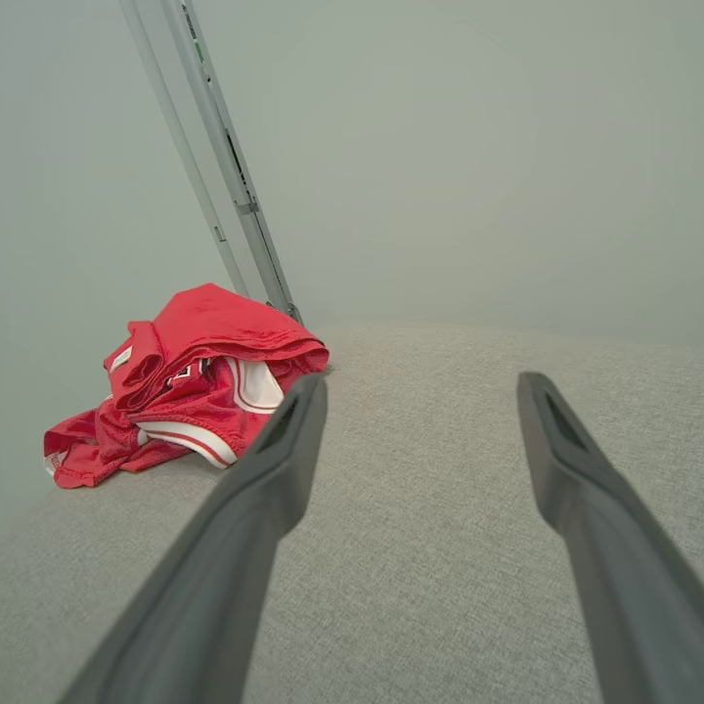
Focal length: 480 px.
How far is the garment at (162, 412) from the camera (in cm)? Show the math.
True span ≈ 22.8 cm
Endpoints: (93, 485), (265, 305)
Span in the image = √((265 - 93)² + (485 - 305)²) = 249 px
Distance = focal length · true span / span in the image = 480 · 22.8 / 249 = 44.0 cm
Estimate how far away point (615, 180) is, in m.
0.657
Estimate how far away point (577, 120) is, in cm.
65.1
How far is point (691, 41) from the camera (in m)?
0.538
